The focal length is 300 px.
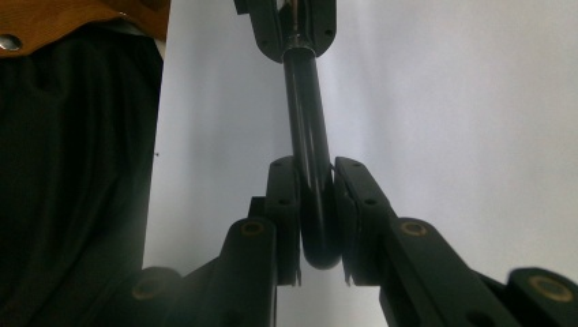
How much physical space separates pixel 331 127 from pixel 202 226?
0.09 meters

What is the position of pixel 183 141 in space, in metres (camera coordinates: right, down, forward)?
(-0.060, -0.012, 0.170)

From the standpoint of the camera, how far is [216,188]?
165 mm

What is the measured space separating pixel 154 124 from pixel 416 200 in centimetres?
21.4

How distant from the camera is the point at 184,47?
0.17 meters

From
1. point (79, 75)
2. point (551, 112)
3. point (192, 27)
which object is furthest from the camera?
point (79, 75)

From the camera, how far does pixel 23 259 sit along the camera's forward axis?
0.21 meters

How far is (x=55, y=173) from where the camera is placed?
0.696ft

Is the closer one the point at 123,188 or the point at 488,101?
the point at 488,101

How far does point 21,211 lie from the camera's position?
0.21 meters

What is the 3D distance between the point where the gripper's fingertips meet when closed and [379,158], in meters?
0.06

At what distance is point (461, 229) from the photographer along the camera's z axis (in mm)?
144

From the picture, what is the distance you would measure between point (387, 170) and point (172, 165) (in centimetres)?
11.9

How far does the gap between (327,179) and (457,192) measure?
0.09 metres

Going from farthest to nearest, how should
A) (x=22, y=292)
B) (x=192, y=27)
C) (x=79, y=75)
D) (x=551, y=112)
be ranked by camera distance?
(x=79, y=75)
(x=22, y=292)
(x=192, y=27)
(x=551, y=112)

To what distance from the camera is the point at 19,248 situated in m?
0.21

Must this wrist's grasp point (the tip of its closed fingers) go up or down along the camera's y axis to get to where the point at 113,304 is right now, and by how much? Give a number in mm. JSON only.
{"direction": "down", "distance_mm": 18}

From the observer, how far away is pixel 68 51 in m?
0.24

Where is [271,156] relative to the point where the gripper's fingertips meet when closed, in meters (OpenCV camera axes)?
(-0.018, -0.010, 0.049)

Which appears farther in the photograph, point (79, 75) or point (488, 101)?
point (79, 75)

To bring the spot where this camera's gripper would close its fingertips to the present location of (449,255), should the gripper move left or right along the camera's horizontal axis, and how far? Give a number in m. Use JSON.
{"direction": "right", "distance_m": 0.023}

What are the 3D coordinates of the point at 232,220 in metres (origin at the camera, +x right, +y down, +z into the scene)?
(-0.031, 0.031, 0.162)

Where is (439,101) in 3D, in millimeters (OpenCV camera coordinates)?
(77, -31, 150)

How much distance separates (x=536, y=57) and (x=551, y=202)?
7.1cm

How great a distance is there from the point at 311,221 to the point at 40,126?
23.3cm

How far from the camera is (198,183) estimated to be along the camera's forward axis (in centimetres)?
16.7

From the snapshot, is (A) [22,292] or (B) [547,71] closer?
(B) [547,71]
